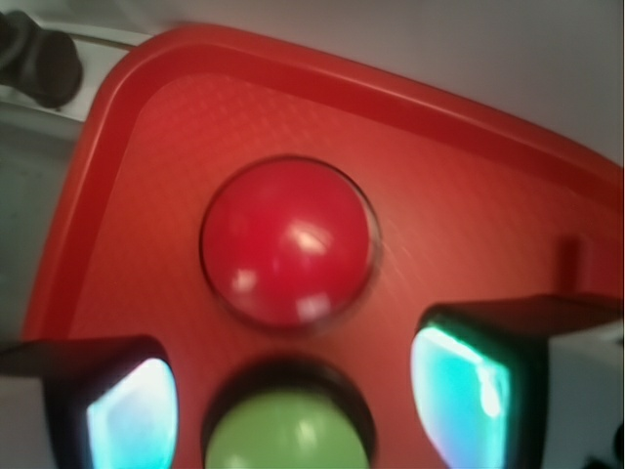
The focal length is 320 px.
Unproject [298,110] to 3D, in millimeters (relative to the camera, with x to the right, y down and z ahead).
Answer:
(1, -69, 172)

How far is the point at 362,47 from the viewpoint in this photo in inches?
5.98

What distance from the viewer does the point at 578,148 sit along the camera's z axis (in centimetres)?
15.6

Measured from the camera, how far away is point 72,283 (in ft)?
0.546

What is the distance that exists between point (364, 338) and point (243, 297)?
70 millimetres

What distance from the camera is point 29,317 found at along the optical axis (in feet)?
0.522

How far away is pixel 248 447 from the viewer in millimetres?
135

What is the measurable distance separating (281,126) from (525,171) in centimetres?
13.5

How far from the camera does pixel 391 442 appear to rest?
0.166m

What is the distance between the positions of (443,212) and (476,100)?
0.060 metres

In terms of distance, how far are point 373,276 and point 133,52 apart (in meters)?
0.176

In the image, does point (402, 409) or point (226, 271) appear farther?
point (402, 409)

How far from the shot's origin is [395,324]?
0.550 feet

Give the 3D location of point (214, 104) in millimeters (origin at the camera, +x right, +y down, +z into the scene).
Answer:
(-45, -74, 173)

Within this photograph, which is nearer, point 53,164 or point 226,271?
point 226,271

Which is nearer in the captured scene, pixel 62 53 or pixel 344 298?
pixel 344 298

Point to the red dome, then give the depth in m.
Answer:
(289, 242), 0.138 m

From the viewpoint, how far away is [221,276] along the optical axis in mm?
141
